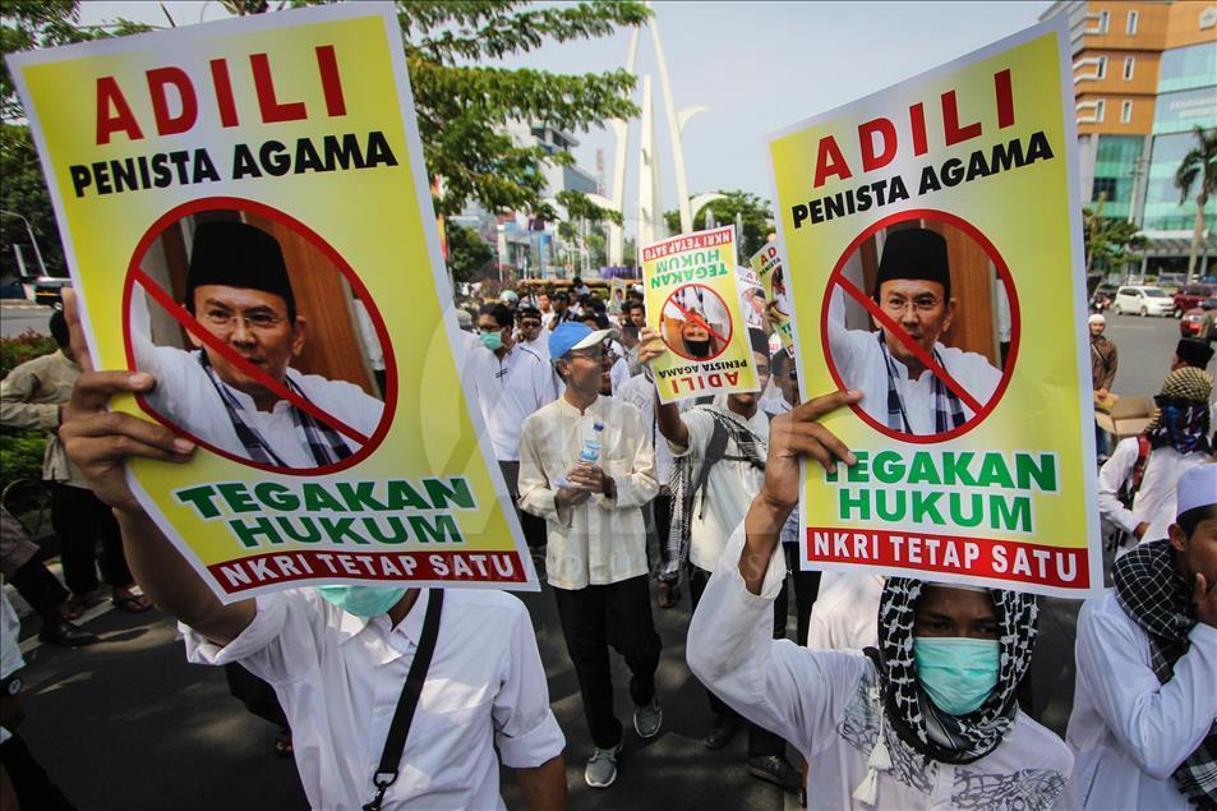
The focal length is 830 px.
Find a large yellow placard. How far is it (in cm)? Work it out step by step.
Position in the image: (949, 322)
Opposite edges: (937, 69), (960, 579)
Apparent size = √((960 − 937)² + (579 − 69)²) = 511 px
Physical size ≈ 64.9 cm
Depth = focal length × physical size / apparent size = 830 × 64.9 / 511 = 105.4 cm
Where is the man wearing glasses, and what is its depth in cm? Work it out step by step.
Position in the image: (597, 538)
Opposite edges: (570, 323), (612, 783)
Apparent size = √((612 − 570)² + (783 − 323)²) = 462 px
Physical size ≈ 139.9 cm
Depth = focal length × physical size / apparent size = 830 × 139.9 / 462 = 251.3 cm
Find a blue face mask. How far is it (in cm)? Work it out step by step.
Position in the image: (362, 599)
Opposite edges: (317, 591), (399, 599)
Apparent size = √((399 − 317)² + (599 − 591)²) = 82 px
Physical size ≈ 13.0 cm
Depth = focal length × physical size / apparent size = 830 × 13.0 / 82 = 131.6 cm
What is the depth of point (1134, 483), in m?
2.91
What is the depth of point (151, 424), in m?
1.04
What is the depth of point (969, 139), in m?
1.00
